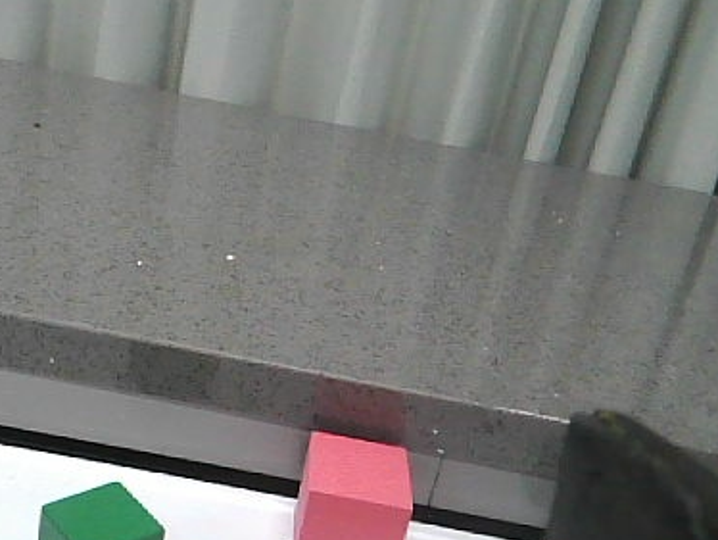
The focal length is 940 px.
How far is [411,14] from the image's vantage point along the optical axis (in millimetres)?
1152

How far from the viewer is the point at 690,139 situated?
1192 millimetres

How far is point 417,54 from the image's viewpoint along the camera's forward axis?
3.844 ft

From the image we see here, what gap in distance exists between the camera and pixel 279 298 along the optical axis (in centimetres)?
66.9

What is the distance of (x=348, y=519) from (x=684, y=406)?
0.826 ft

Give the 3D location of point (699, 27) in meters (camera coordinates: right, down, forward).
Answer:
(0.400, -0.287, 1.160)

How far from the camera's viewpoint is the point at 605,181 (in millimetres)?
1163

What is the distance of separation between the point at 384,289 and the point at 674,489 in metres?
0.64

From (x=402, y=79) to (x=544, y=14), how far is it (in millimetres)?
183

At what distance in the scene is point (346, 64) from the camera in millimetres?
1155

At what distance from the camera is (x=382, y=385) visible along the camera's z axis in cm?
58.7

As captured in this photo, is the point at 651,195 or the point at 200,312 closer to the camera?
the point at 200,312

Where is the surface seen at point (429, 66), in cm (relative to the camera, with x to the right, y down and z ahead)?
(8.6, -25.1, 117.2)

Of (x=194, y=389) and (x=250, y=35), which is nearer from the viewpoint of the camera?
(x=194, y=389)

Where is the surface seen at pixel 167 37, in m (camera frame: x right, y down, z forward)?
(-0.242, -0.295, 1.173)

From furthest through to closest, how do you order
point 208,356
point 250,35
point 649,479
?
point 250,35
point 208,356
point 649,479

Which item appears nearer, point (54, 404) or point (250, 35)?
point (54, 404)

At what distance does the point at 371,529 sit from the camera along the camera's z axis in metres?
0.54

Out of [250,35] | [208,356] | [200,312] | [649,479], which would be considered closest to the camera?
[649,479]

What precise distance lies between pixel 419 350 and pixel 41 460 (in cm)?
25.7

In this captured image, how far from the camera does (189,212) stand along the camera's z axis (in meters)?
0.79

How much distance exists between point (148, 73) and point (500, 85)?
0.44 metres

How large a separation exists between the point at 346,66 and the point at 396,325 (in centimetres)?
56.7
